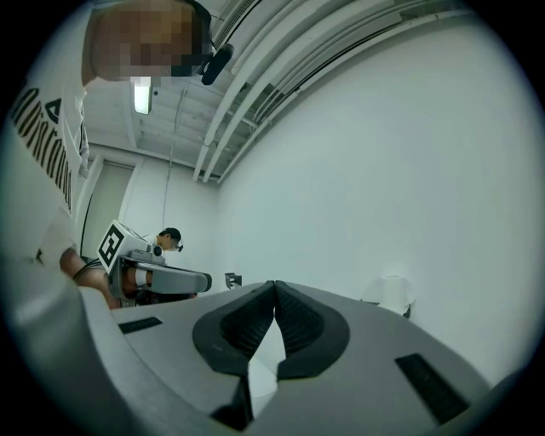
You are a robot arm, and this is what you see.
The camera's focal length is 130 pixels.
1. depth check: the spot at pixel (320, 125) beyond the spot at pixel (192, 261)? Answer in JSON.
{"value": false}
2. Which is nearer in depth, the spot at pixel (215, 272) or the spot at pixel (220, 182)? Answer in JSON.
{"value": "spot at pixel (215, 272)"}
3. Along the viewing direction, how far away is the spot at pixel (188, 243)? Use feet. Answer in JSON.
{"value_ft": 5.6}
